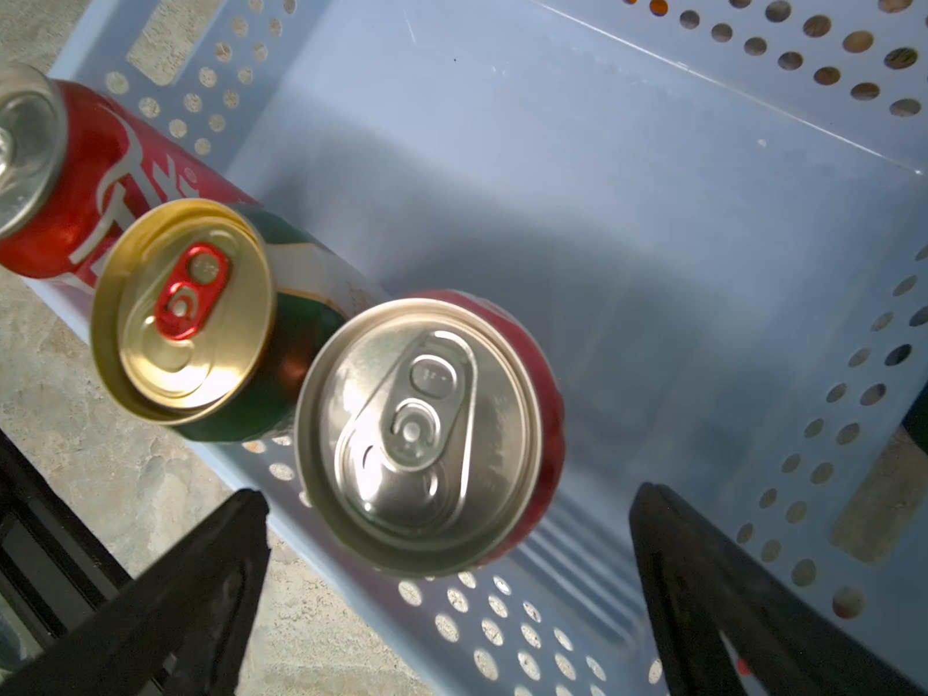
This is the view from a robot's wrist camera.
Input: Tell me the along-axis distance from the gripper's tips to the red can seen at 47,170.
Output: 62 millimeters.
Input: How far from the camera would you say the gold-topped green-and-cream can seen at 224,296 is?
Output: 105 millimeters.
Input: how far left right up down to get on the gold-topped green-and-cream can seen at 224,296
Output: Left: 60 millimeters, up: 52 millimeters.
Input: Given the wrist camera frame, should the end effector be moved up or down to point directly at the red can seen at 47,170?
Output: Up.
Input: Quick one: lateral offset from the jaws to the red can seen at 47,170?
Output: Left: 120 millimeters.
